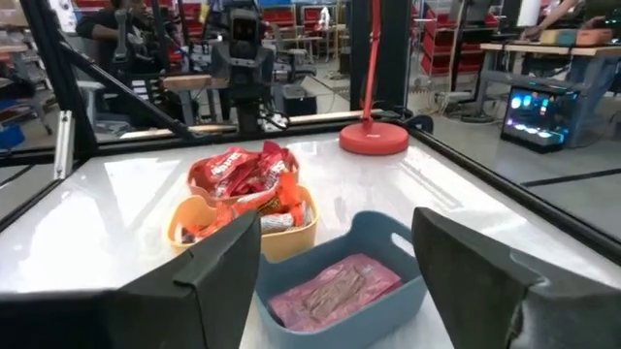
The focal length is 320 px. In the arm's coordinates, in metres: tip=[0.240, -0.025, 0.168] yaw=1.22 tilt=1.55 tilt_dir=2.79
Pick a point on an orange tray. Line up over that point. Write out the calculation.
Orange tray: pixel (283, 243)
Going straight down, the gripper lands: below the picture
Gap right in the picture ≈ -0.040 m
Gap up in the picture ≈ 0.163 m
Picture right, in the arm's axes = (cos(yaw), sin(yaw)) = (cos(1.22), sin(1.22)) = (0.344, 0.939)
Picture up, in the arm's axes = (-sin(yaw), cos(yaw)) = (-0.939, 0.344)
Move = gap right × picture right + gap up × picture up = -0.040 × (0.344, 0.939) + 0.163 × (-0.939, 0.344) = (-0.167, 0.019) m
Goal = tip + move = (0.240, -0.025) + (-0.167, 0.019) = (0.073, -0.006) m
Distance to move = √((-0.167)² + 0.019²) = 0.168 m
Lined up before the move (within 0.02 m)? 0.168 ≥ 0.02, so no
